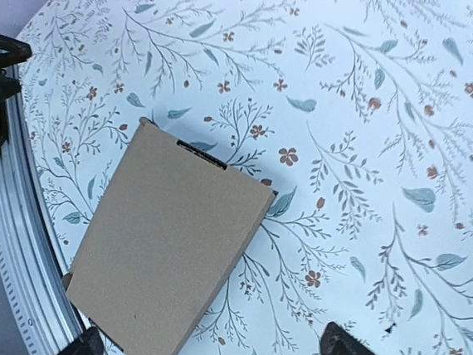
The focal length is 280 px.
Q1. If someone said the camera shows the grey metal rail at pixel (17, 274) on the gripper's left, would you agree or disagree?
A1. agree

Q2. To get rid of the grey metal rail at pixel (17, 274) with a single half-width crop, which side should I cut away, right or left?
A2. left

